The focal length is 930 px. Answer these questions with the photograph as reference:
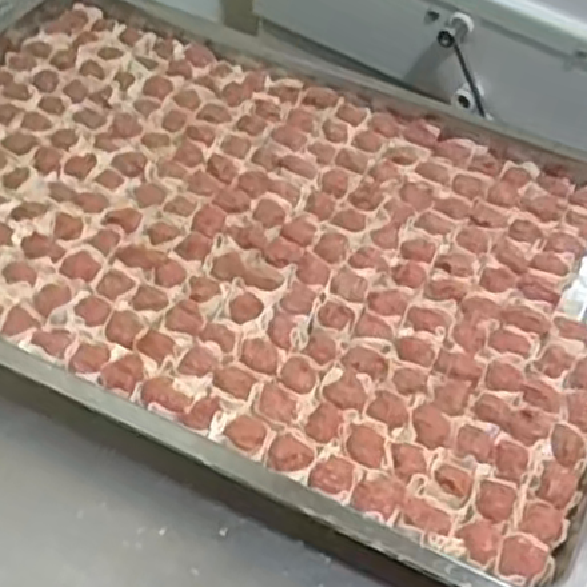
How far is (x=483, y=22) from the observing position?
2.696ft

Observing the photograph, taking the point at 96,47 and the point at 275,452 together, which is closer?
the point at 275,452

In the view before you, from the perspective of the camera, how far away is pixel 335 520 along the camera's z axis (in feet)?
1.636

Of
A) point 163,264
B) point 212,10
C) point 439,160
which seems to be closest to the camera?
point 163,264

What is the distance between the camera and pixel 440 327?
61.5 cm

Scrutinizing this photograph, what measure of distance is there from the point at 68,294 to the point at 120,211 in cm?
8.8

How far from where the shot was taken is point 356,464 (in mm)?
541

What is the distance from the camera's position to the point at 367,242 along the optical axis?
667mm

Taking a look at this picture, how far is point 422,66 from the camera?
34.03 inches

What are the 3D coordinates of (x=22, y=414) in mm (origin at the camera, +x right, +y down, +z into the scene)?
(-173, 77, 591)

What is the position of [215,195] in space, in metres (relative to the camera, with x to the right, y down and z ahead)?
(-0.058, -0.072, 0.687)

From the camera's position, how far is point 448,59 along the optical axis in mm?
843

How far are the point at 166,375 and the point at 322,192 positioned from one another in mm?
202

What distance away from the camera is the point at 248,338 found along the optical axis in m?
0.603

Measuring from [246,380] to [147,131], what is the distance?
25.2cm

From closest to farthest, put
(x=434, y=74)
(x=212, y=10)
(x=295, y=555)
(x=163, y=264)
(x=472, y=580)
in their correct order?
(x=472, y=580), (x=295, y=555), (x=163, y=264), (x=434, y=74), (x=212, y=10)

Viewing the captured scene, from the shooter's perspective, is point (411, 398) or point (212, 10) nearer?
point (411, 398)

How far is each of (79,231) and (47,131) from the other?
0.376ft

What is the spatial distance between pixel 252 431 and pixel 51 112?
0.337m

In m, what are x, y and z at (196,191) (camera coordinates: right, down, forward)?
(-0.072, -0.076, 0.690)

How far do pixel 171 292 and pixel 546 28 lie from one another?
40.3 centimetres

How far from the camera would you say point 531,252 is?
666 millimetres

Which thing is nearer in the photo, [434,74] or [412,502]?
[412,502]
